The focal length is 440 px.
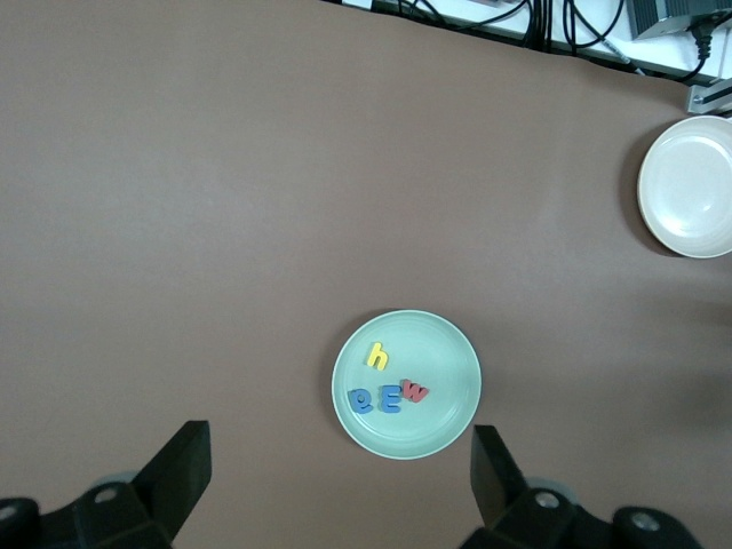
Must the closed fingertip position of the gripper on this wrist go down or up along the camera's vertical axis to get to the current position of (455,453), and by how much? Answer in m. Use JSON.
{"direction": "down", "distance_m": 0.182}

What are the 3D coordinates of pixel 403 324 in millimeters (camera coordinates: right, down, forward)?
(45, 60, 595)

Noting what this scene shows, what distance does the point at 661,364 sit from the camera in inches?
25.58

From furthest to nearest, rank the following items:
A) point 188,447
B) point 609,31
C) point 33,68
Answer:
point 609,31 > point 33,68 > point 188,447

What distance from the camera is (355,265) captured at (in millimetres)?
595

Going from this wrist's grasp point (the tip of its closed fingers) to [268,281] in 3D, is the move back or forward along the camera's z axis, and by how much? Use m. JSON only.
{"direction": "forward", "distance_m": 0.419}

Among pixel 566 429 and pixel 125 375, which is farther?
pixel 566 429

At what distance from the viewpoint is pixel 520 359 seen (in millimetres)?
626

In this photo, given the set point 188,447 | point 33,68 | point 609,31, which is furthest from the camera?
point 609,31

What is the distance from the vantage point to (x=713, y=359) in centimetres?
65.9

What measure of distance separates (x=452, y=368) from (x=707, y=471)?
0.435 meters

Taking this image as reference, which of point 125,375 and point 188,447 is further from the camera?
point 125,375

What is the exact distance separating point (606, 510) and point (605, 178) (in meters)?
0.486

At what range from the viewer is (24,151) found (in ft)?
1.790

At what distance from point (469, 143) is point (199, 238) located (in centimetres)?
38.2

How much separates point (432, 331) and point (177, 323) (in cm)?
33.6

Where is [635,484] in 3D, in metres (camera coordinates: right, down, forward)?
(0.395, 0.305, 0.653)

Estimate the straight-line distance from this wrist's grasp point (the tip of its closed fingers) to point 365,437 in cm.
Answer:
44.7

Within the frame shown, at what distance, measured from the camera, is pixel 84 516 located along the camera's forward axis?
9.7 cm

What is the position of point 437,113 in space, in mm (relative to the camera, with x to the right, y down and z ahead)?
(92, -225, 600)

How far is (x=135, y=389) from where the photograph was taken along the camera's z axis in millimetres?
570

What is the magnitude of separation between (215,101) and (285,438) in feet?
1.484

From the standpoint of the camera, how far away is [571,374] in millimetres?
635

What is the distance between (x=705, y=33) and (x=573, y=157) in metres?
0.252

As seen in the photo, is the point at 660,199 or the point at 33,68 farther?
the point at 660,199

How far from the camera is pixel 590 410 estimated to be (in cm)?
64.0

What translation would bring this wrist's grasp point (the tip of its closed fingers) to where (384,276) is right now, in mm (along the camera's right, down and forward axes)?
(31, -67, 436)
